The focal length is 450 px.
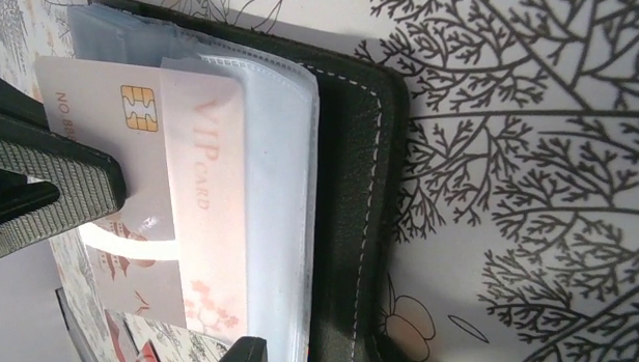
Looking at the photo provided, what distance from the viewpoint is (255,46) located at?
0.095 meters

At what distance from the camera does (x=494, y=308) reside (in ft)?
0.227

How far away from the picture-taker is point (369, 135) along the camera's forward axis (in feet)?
0.244

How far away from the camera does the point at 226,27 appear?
0.103m

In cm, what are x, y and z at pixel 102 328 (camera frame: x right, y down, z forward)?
(-20.7, 14.0, 41.2)

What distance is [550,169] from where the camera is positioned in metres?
0.057

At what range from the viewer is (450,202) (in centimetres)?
7.0

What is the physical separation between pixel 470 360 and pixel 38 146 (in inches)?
4.34

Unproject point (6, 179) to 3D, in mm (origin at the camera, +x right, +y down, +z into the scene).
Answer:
(-105, 0, 147)

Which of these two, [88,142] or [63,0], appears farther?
[63,0]

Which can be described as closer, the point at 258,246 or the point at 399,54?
the point at 399,54

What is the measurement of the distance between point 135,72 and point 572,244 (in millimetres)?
95

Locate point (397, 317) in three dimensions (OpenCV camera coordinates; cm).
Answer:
(1.5, 2.7, 8.7)

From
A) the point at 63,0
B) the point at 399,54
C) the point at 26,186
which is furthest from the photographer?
the point at 63,0

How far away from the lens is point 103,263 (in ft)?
0.459

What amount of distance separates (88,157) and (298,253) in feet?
0.207

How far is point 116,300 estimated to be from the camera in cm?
14.5

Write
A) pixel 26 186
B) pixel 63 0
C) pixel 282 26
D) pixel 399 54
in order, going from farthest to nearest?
pixel 63 0, pixel 26 186, pixel 282 26, pixel 399 54

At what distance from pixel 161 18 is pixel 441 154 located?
9.7 centimetres

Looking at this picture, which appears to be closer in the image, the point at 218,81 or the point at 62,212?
the point at 218,81

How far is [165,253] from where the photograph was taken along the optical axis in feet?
0.409
